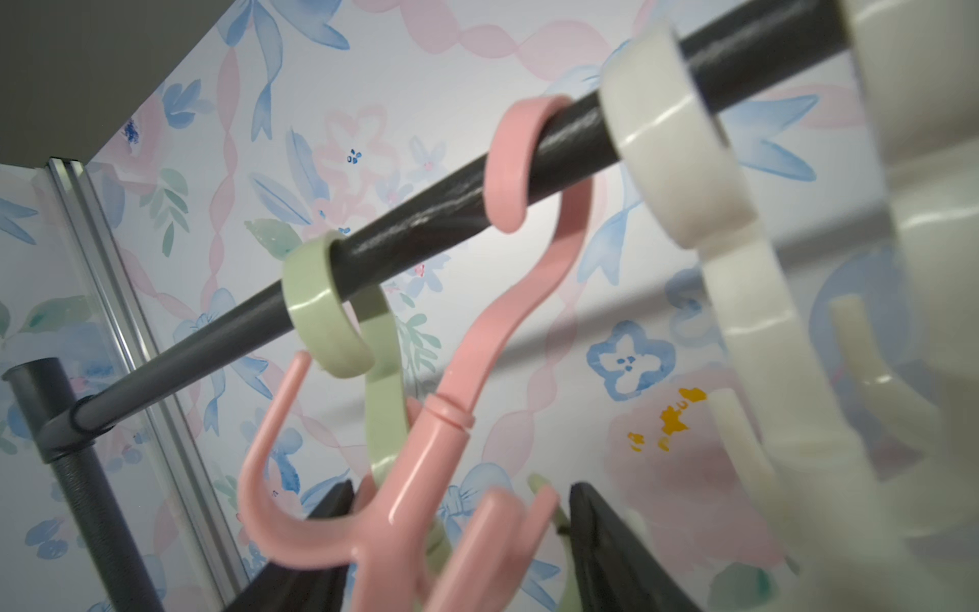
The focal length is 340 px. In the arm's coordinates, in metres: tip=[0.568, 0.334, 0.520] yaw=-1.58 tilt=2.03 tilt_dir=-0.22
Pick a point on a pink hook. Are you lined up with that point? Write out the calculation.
Pink hook: at (441, 441)
Spot straight below the gripper: (470, 501)
Offset right in the picture ~ 0.003 m
Offset up in the picture ~ -0.020 m (as if seen from straight overhead; perspective puts the point's pixel above the landing spot)
Picture right, in the arm's axes = (cos(yaw), sin(yaw)) = (cos(-1.58), sin(-1.58)) = (-0.009, -1.000)
Picture up, in the arm's axes = (-sin(yaw), cos(yaw)) = (1.000, -0.009)
Move = offset right * picture right + offset up * picture up = 0.003 * (-0.009, -1.000) + (-0.020) * (1.000, -0.009) = (-0.020, -0.003) m
Target = tip + move = (0.568, 0.334) + (-0.020, -0.003) = (0.548, 0.331) m
Length of the move = sqrt((-0.020)**2 + (-0.003)**2) = 0.02022 m
Lined up (within 0.02 m)? 0.02022 >= 0.02, so no
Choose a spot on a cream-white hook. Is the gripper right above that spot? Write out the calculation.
Cream-white hook: at (684, 175)
Spot straight below the gripper: (470, 501)
Offset right in the picture ~ 0.065 m
Offset up in the picture ~ -0.033 m (as if seen from straight overhead; perspective puts the point's pixel above the landing spot)
Picture right, in the arm's axes = (cos(yaw), sin(yaw)) = (cos(-1.58), sin(-1.58)) = (-0.009, -1.000)
Picture up, in the arm's axes = (-sin(yaw), cos(yaw)) = (1.000, -0.009)
Move = offset right * picture right + offset up * picture up = 0.065 * (-0.009, -1.000) + (-0.033) * (1.000, -0.009) = (-0.034, -0.065) m
Target = tip + move = (0.568, 0.334) + (-0.034, -0.065) = (0.534, 0.269) m
Length of the move = sqrt((-0.034)**2 + (-0.065)**2) = 0.073 m
Lined up (within 0.02 m)? 0.073 >= 0.02, so no
